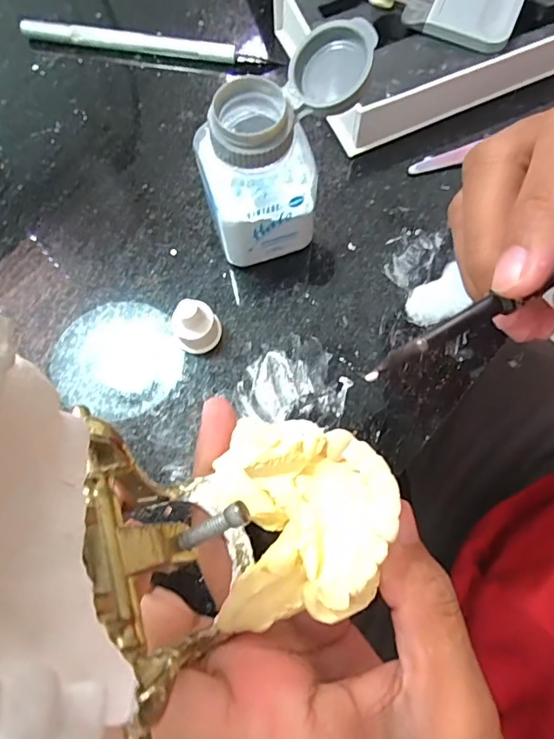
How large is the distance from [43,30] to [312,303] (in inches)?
8.16

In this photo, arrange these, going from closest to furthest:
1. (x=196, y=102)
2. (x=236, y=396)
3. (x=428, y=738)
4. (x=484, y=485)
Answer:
(x=428, y=738)
(x=236, y=396)
(x=196, y=102)
(x=484, y=485)

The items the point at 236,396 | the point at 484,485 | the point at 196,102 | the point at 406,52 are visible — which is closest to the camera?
the point at 236,396

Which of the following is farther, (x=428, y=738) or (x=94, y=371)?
(x=94, y=371)

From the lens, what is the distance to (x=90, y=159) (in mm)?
237

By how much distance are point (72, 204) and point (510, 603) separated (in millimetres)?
364

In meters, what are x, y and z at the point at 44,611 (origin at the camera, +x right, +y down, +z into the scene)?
(-0.041, 0.042, 0.084)

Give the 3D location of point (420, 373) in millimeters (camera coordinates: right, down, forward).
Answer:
(61, 2, 204)

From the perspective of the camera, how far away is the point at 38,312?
215 millimetres

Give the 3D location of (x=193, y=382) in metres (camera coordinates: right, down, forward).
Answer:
(-0.036, 0.005, 0.205)

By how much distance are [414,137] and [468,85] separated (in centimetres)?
3.1

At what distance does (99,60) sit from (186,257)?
0.128 m

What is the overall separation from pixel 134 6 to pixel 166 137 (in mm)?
92

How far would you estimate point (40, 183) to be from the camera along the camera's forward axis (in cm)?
23.4

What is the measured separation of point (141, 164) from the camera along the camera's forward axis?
0.773ft

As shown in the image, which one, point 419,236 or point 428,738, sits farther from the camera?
point 419,236

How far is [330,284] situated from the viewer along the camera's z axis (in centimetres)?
21.6

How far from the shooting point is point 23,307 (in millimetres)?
215

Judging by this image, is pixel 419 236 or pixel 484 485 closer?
pixel 419 236

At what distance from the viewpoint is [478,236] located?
0.138m

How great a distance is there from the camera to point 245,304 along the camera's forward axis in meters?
0.214

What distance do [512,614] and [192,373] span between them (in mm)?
280

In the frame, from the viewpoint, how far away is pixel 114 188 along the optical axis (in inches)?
9.13
